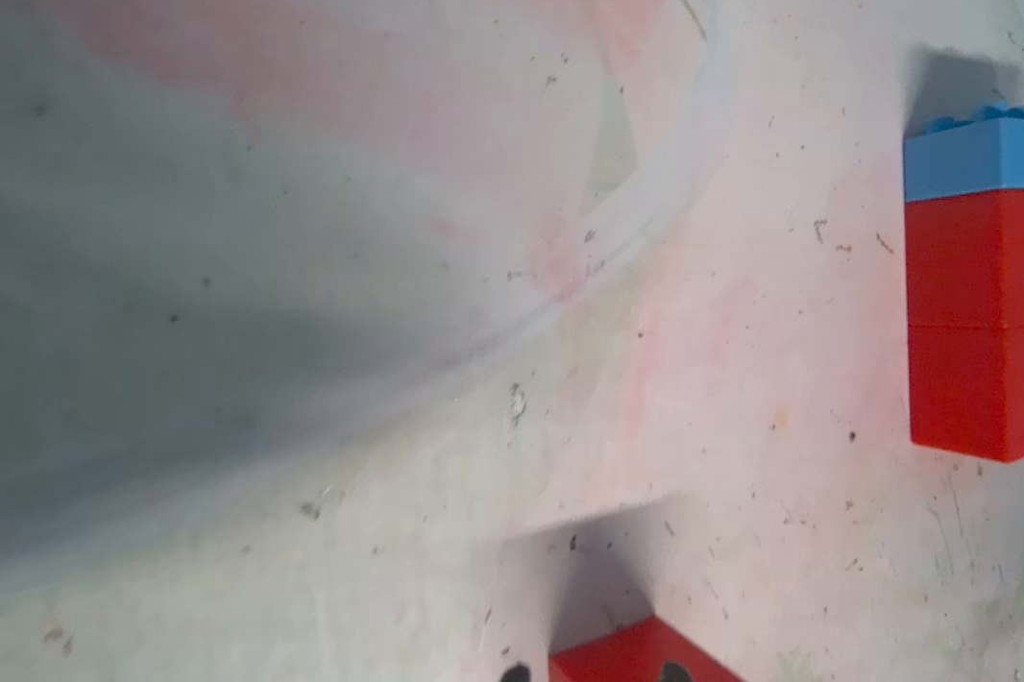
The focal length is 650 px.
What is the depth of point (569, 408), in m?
0.153
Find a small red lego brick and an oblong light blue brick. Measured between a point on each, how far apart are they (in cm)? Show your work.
Small red lego brick: at (983, 373), depth ≈ 19.6 cm
Oblong light blue brick: at (1009, 153), depth ≈ 18.8 cm
Gap across the image ≈ 6.1 cm
Depth gap = 19.6 − 18.8 = 0.8 cm
Straight-line distance = √(gap across the image² + depth gap²) = √(6.1² + 0.8²) = 6.2 cm
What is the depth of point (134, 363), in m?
0.112
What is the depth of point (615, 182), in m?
0.157
